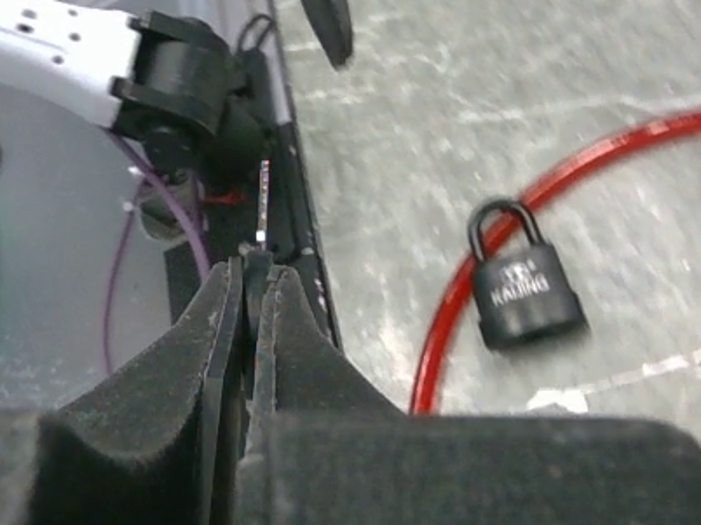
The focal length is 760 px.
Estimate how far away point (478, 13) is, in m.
0.554
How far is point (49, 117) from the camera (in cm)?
75.4
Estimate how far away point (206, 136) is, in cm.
50.0
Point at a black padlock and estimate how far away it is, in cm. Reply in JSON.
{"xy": [527, 302], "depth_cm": 42.3}
